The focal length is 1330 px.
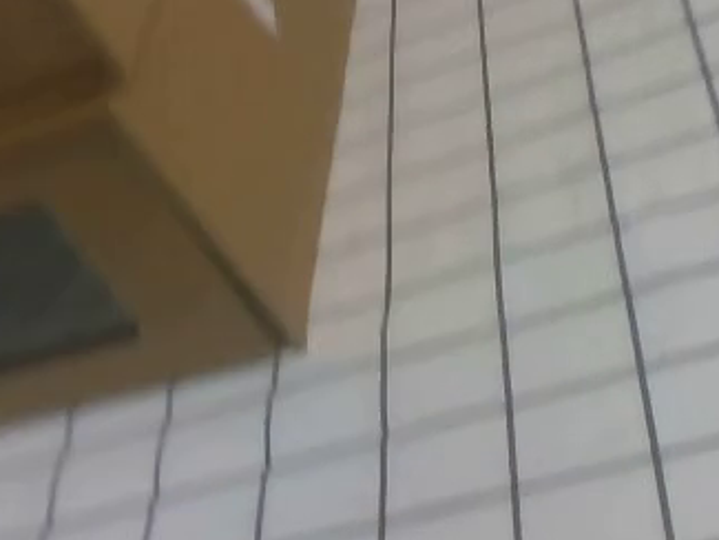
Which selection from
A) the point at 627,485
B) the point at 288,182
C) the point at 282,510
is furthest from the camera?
the point at 288,182

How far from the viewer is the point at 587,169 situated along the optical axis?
1.792 ft

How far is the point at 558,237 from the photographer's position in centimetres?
52.2

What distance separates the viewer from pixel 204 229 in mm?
491

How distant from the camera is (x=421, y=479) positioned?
0.46 m

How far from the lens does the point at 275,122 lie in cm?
58.1

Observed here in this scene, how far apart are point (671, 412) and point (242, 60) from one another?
9.56 inches

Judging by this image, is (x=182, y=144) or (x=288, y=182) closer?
(x=182, y=144)

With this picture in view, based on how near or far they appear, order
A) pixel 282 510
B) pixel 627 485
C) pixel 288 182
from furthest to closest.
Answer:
pixel 288 182, pixel 282 510, pixel 627 485

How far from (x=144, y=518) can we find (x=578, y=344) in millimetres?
177

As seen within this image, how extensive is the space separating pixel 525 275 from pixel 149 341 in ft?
0.50

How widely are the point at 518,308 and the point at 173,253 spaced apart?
13.0cm

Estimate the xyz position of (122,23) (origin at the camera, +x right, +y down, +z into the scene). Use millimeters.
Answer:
(-80, -84, 464)

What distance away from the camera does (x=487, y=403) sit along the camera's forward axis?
0.47m

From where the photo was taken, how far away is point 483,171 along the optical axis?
0.58 meters

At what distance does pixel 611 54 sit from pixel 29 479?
0.31 meters

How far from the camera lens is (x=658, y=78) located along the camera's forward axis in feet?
1.87

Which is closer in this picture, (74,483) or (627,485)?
(627,485)

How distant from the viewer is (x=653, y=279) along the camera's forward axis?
0.48m

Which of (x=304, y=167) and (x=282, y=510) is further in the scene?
(x=304, y=167)

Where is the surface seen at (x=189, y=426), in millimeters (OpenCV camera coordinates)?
(-68, 63, 539)

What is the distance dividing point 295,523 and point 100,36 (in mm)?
179

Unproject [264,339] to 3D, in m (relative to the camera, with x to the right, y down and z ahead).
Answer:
(-0.038, 0.028, 0.534)
